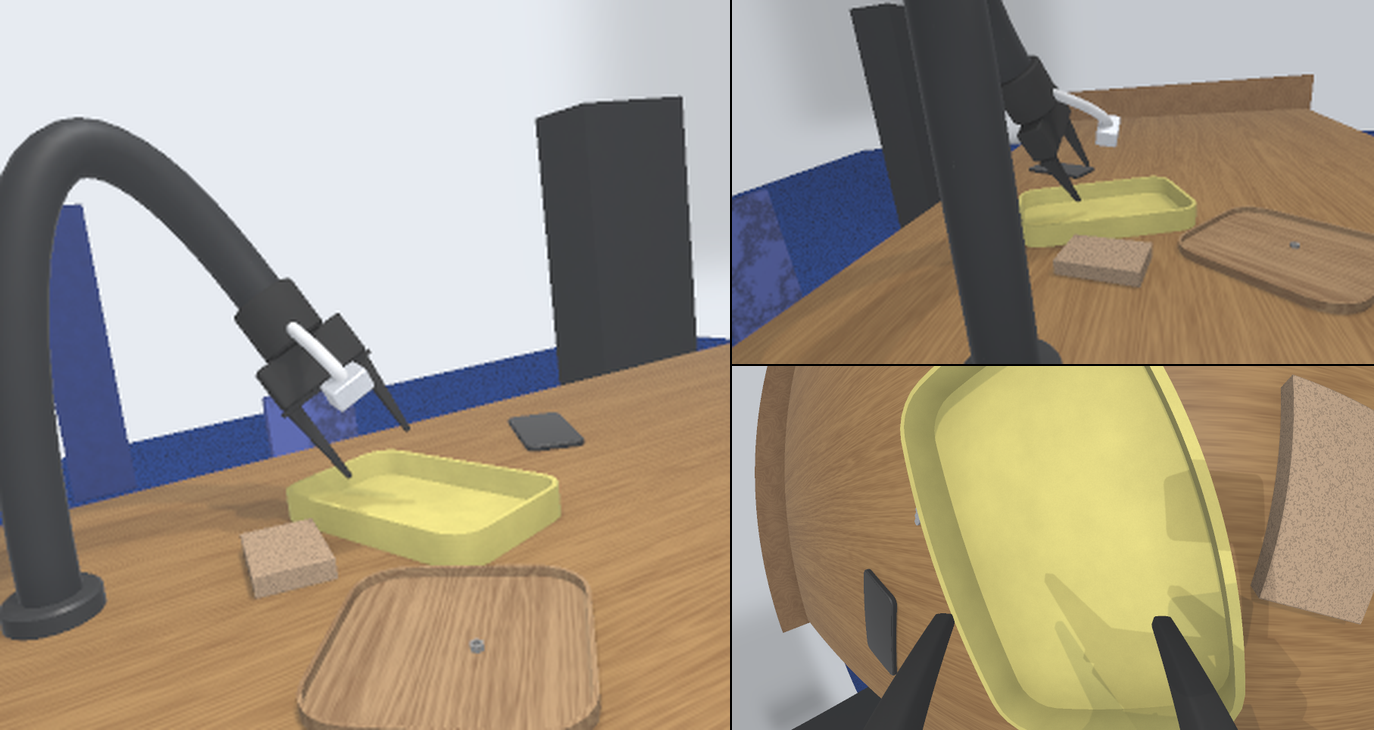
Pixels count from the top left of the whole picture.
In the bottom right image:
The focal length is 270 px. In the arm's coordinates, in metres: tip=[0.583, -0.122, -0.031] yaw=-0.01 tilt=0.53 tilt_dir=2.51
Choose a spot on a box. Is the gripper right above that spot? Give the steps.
Box: at (1321, 506)
Spot straight below the gripper: (1104, 572)
Gap right in the picture ≈ 0.111 m
Gap up in the picture ≈ 0.049 m
Picture right, in the arm's axes = (cos(yaw), sin(yaw)) = (cos(-0.01), sin(-0.01)) = (1.000, -0.010)
Picture up, in the arm's axes = (-sin(yaw), cos(yaw)) = (0.010, 1.000)
Move = gap right × picture right + gap up × picture up = 0.111 × (1.000, -0.010) + 0.049 × (0.010, 1.000) = (0.111, 0.048) m
Goal = tip + move = (0.583, -0.122) + (0.111, 0.048) = (0.694, -0.074) m
Distance to move = √(0.111² + 0.048²) = 0.121 m
Lined up (within 0.02 m)? 0.121 ≥ 0.02, so no
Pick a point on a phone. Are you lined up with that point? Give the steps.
Phone: at (880, 621)
Spot straight below the gripper: (1104, 572)
Gap right in the picture ≈ -0.275 m
Gap up in the picture ≈ -0.112 m
Picture right, in the arm's axes = (cos(yaw), sin(yaw)) = (cos(-0.01), sin(-0.01)) = (1.000, -0.010)
Picture up, in the arm's axes = (-sin(yaw), cos(yaw)) = (0.010, 1.000)
Move = gap right × picture right + gap up × picture up = -0.275 × (1.000, -0.010) + (-0.112) × (0.010, 1.000) = (-0.276, -0.109) m
Goal = tip + move = (0.583, -0.122) + (-0.276, -0.109) = (0.307, -0.231) m
Distance to move = √((-0.276)² + (-0.109)²) = 0.297 m
Lined up (within 0.02 m)? 0.297 ≥ 0.02, so no
